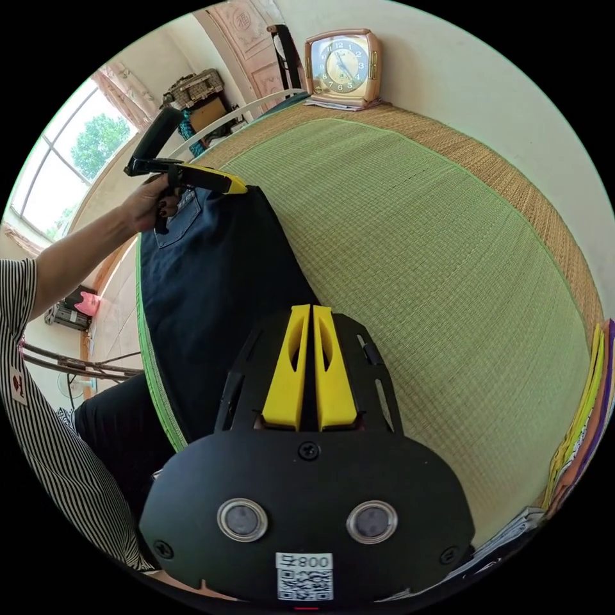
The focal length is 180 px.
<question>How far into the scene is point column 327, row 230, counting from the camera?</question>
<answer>29.8 centimetres</answer>
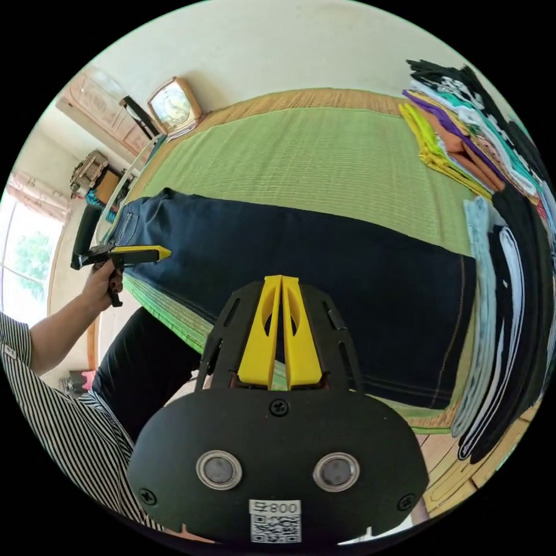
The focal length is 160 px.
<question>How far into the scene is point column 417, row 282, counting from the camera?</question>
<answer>23.3 centimetres</answer>
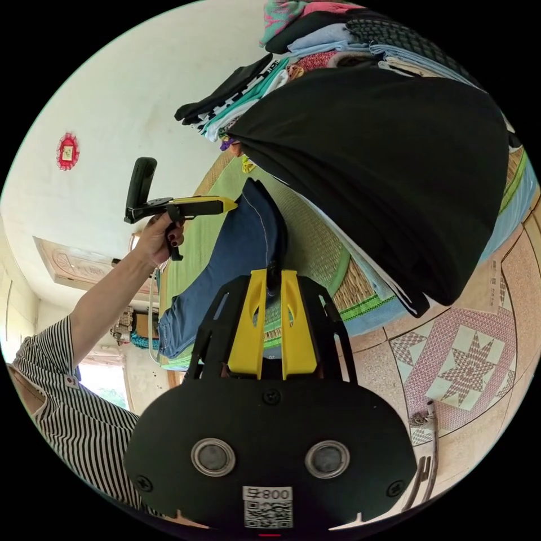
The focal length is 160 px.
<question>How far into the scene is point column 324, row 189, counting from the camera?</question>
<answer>14.2 centimetres</answer>
